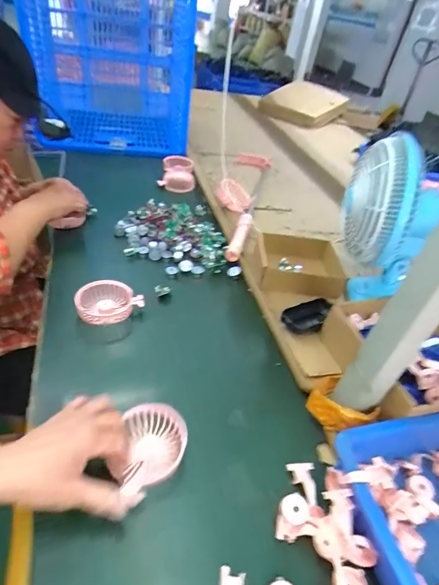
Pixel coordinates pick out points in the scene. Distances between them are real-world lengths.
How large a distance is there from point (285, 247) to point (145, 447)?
1.639ft

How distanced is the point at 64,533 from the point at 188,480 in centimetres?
14.2

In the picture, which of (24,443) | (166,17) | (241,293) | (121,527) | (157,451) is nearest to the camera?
(24,443)

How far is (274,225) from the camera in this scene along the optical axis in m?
0.925

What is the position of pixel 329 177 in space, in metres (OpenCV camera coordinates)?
(0.482, -0.504, 1.594)

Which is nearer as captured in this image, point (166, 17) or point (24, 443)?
point (24, 443)

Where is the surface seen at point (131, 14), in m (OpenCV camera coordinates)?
(-0.329, -1.033, 1.348)

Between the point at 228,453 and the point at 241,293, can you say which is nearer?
the point at 228,453

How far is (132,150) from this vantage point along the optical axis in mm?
1173

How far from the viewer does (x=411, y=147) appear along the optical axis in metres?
0.511

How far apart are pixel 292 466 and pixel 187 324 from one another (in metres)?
0.292

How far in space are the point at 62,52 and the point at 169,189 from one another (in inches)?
34.29

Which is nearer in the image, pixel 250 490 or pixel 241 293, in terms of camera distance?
pixel 250 490

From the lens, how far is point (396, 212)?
0.519 meters

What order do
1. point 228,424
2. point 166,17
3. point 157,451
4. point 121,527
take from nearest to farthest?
point 121,527 < point 157,451 < point 228,424 < point 166,17

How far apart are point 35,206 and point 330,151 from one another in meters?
1.459

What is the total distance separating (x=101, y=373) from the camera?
61.6cm

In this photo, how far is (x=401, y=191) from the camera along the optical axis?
50.5cm

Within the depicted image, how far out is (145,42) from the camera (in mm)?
1305

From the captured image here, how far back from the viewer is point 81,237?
78.1 cm

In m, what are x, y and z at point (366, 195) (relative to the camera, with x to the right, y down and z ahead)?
(0.224, -0.148, 0.555)

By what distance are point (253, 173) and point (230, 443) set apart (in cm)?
85.9

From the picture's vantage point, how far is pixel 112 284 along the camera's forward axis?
0.627 m
